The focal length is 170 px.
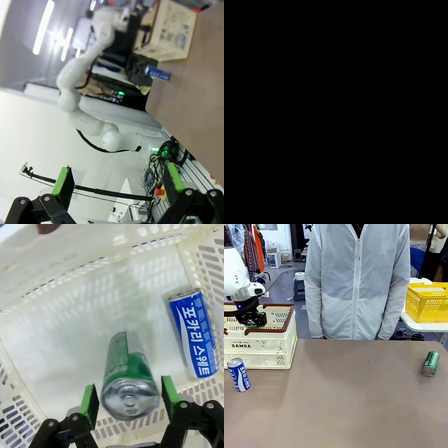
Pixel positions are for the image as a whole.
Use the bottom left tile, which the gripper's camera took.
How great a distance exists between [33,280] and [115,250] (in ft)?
0.294

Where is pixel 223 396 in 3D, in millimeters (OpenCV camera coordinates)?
(169, 93, 207)

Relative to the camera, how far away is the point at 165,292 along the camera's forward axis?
24.2 cm

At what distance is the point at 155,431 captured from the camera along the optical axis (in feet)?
0.696

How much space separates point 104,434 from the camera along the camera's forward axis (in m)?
0.246

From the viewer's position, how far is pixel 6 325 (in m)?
0.263

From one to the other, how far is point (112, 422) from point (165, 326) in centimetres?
18.5

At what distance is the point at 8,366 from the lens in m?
0.275

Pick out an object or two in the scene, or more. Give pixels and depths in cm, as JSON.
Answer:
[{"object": "green can", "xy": [125, 369], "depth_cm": 13.0}]

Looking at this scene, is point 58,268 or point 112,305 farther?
point 112,305

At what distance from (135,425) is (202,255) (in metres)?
0.268

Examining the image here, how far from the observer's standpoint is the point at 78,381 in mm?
288

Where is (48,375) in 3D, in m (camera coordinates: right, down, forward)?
(-0.117, 0.071, 0.287)

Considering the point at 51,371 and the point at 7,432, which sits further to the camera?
the point at 51,371

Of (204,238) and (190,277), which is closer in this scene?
(204,238)

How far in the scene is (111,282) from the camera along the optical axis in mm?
242

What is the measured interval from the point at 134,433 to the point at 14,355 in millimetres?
248

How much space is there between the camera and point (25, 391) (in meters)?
0.292
